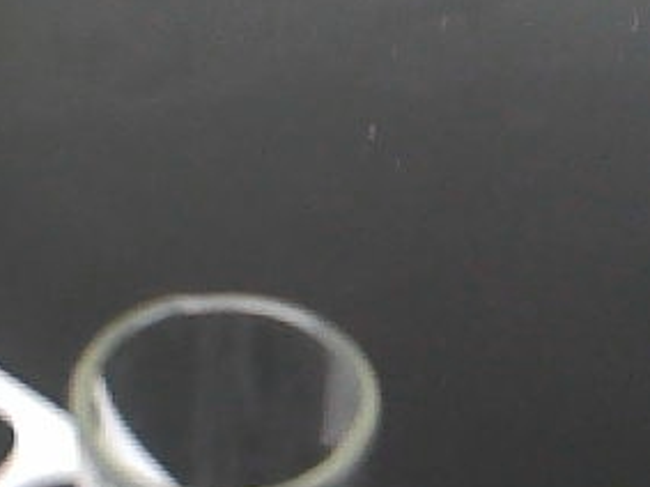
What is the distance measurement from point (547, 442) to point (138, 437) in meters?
0.25

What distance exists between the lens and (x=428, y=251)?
15.69 inches

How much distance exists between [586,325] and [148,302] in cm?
14.1

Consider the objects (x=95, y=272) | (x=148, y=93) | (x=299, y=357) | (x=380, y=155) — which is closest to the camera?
(x=299, y=357)

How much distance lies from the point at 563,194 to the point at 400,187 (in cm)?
5.9

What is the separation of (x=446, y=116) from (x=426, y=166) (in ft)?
0.13

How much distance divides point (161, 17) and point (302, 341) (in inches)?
18.25

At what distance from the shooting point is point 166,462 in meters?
0.10

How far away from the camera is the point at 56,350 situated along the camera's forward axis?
1.142 ft

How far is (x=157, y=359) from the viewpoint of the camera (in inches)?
3.83

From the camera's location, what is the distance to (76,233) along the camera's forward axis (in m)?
0.40

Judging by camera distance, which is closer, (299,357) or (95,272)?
(299,357)

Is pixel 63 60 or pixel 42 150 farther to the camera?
pixel 63 60

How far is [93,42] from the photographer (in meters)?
0.52

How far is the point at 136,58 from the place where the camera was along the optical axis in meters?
0.51

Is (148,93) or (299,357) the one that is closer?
(299,357)

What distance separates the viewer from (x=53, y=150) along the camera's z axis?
442 mm

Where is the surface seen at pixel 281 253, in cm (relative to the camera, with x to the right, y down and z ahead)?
(-1.5, 0.4, 39.4)

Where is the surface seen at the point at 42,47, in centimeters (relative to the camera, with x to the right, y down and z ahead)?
(-12.9, -9.0, 51.3)

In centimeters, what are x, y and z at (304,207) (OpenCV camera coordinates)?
(-0.8, -1.3, 41.7)

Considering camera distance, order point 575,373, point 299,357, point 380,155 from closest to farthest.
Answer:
point 299,357
point 575,373
point 380,155

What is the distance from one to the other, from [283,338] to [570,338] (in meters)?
0.28

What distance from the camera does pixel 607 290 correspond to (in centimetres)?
38.5
